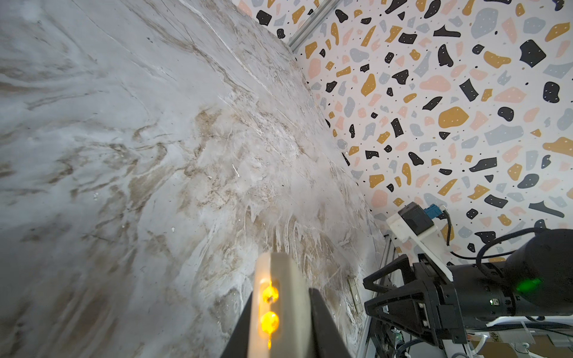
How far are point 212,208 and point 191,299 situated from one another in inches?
3.27

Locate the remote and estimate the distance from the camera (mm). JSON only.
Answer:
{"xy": [279, 309], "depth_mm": 64}

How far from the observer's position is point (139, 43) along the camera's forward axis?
0.233 m

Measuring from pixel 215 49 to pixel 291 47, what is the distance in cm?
47.0

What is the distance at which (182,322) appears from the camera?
0.159 meters

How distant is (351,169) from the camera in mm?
730

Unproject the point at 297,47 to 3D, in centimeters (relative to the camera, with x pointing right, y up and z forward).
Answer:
(5.6, 48.3, 74.0)

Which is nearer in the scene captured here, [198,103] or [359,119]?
[198,103]

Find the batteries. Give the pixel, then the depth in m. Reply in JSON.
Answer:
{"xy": [269, 294], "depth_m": 0.068}

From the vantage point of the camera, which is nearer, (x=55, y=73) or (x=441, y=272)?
(x=55, y=73)

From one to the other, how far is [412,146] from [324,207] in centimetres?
41.8

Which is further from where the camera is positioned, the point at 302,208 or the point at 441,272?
the point at 302,208

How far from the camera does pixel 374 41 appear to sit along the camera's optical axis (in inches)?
24.71

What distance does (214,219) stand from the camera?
0.709 ft

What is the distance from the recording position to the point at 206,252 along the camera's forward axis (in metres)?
0.195

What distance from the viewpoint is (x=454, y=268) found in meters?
0.261

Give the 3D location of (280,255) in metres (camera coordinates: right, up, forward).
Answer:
(-0.001, -0.025, 0.079)

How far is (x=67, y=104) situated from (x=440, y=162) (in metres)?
0.783

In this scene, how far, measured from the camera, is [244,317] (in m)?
0.075
